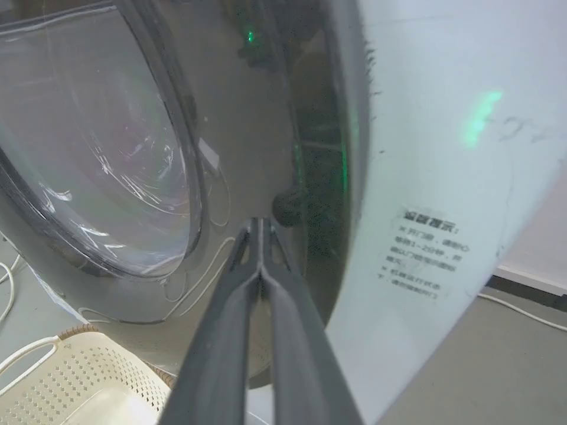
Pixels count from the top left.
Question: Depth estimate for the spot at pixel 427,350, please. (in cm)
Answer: 17.5 cm

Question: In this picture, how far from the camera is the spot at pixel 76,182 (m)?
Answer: 0.291 m

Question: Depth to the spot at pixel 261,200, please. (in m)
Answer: 0.131 m

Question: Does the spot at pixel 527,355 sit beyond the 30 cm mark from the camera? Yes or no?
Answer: yes

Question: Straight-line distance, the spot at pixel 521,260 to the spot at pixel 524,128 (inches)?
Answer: 29.2 in

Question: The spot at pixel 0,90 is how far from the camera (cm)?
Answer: 24.9 cm

